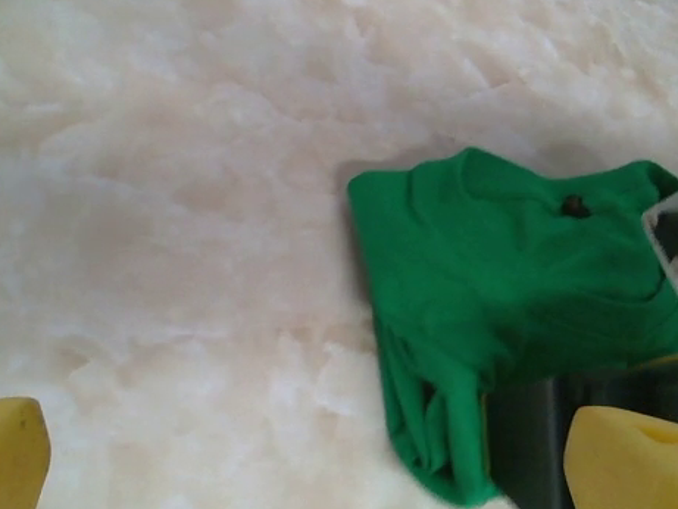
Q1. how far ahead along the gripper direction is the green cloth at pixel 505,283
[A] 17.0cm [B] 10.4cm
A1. A

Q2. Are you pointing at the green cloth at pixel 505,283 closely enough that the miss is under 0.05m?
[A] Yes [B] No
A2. B

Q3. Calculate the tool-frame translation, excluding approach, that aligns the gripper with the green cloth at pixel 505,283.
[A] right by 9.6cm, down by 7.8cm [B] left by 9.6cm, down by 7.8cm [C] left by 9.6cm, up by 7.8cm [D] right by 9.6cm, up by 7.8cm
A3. A

